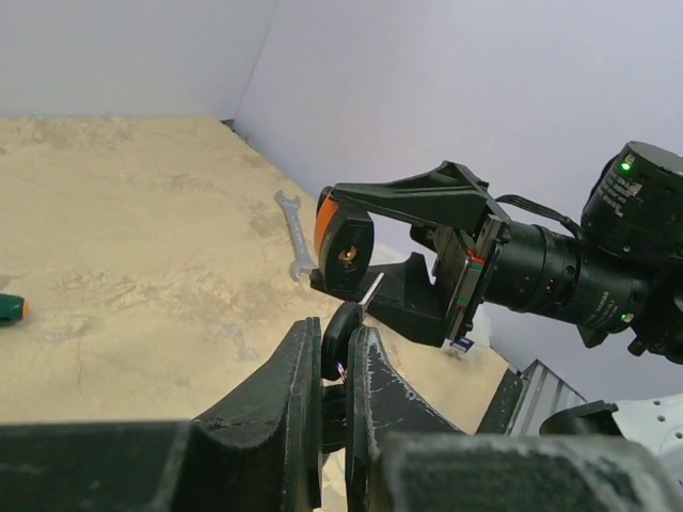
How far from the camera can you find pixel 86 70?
657 millimetres

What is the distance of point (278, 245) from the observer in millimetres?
668

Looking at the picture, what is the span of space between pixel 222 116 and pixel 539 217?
0.627m

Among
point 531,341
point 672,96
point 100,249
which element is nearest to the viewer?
point 100,249

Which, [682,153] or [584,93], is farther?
[584,93]

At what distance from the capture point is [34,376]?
1.238ft

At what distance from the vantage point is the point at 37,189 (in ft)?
1.768

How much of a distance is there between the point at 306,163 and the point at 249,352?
47.6 cm

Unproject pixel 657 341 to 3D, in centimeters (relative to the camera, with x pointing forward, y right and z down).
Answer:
(28.2, 20.3, 5.5)

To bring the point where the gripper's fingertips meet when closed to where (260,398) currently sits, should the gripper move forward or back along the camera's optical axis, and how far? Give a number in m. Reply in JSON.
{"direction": "back", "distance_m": 0.063}

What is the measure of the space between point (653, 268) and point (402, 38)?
577mm

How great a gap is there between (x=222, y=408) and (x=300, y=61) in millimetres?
846

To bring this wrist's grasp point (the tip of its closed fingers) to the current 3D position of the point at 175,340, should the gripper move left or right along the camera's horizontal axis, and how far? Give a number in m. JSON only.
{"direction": "left", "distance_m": 0.165}

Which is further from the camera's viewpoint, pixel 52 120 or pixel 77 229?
pixel 52 120

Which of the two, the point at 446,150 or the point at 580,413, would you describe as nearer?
the point at 580,413

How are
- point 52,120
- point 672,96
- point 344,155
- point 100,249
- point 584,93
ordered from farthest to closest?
point 344,155, point 52,120, point 584,93, point 672,96, point 100,249

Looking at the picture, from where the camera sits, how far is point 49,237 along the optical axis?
19.40 inches

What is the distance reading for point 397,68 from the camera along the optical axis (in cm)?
73.8

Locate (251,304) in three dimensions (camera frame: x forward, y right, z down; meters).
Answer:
(0.552, -0.107, 0.058)

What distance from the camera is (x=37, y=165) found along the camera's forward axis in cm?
56.8

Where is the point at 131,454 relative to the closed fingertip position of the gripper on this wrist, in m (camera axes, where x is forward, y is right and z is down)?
(-0.116, -0.014, -0.012)

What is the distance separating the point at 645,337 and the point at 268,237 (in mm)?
496

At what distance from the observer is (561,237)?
0.955ft

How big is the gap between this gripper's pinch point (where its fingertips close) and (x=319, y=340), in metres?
0.026

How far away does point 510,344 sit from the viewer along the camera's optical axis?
754 mm

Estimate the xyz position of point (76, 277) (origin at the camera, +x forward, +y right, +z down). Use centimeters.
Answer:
(46.9, -26.5, 2.2)

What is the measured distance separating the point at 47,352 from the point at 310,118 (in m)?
0.599
